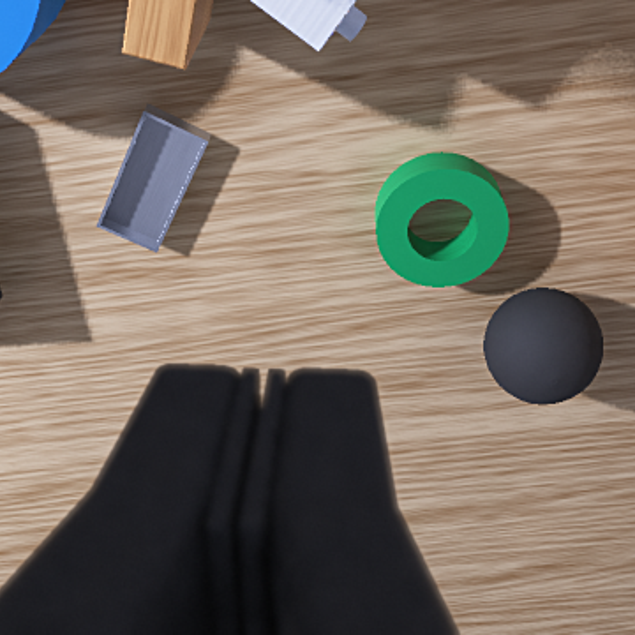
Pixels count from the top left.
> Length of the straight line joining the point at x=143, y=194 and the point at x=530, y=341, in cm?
19.2
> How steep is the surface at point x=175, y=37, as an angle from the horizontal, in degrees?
0
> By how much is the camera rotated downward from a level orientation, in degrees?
57
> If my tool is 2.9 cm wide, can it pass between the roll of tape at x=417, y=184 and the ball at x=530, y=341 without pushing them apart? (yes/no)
no
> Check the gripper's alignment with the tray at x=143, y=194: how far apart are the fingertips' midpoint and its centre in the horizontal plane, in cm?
12.8
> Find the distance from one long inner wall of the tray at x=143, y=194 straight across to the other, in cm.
2.7
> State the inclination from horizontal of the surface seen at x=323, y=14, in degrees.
0
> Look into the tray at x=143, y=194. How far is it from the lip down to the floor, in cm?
0.8
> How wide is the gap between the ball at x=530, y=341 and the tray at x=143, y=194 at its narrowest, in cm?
15.6
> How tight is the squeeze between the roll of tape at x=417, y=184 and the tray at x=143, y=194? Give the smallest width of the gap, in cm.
8.2
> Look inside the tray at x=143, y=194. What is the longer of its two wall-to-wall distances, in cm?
6.0
